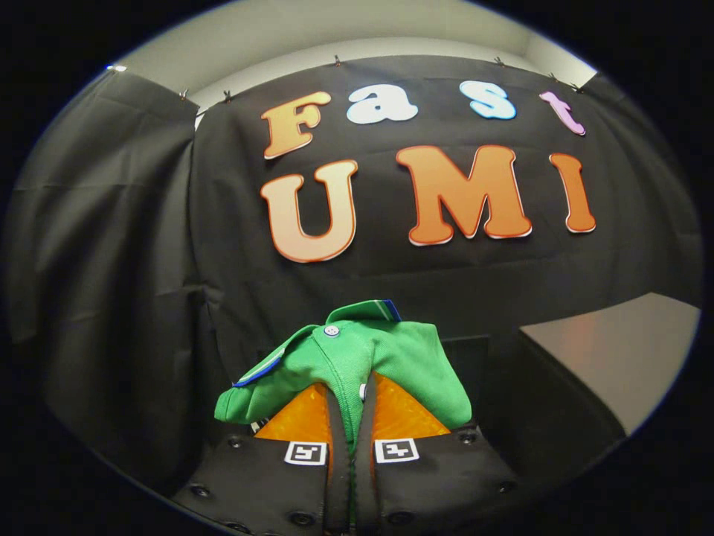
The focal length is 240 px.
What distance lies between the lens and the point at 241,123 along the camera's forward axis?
732mm

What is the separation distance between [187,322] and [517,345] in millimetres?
1021

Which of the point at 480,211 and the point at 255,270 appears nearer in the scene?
the point at 480,211

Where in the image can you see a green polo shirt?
(382, 358)

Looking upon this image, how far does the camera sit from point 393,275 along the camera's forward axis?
64.3 centimetres

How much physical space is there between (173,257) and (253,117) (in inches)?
27.92

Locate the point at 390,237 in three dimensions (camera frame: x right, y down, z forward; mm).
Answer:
(91, -95, 637)

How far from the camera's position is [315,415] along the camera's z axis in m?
0.087

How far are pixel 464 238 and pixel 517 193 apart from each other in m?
0.243

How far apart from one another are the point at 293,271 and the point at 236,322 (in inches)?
11.42

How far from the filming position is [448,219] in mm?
599

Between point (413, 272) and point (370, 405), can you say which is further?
point (413, 272)

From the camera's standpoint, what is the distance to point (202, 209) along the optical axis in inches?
27.12

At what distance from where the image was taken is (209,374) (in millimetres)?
615

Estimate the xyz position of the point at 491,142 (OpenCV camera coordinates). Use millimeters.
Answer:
(420, -450, 556)

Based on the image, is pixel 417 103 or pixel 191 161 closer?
pixel 417 103

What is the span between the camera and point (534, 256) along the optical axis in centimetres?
55.3

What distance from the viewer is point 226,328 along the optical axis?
68.7 centimetres
